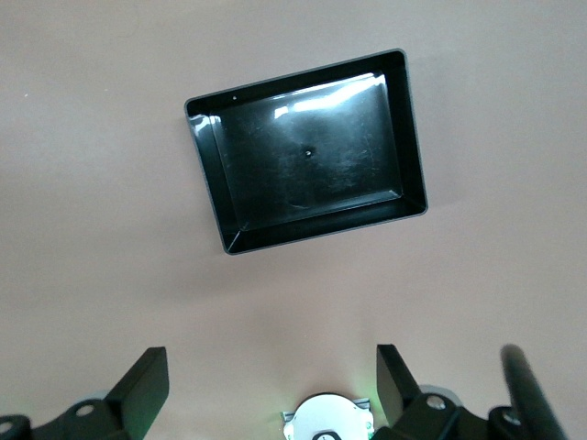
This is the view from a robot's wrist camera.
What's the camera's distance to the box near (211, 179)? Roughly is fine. 55 cm.
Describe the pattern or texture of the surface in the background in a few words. Plain and mostly smooth
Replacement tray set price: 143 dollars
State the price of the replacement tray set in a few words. 143 dollars
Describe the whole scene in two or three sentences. An empty, shiny black rectangular tray sits at a slight tilt on a plain, pale beige surface. Dark gripper parts reach in from the bottom left and bottom right, with a rounded white part between them at the lower edge.
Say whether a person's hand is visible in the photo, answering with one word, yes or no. No
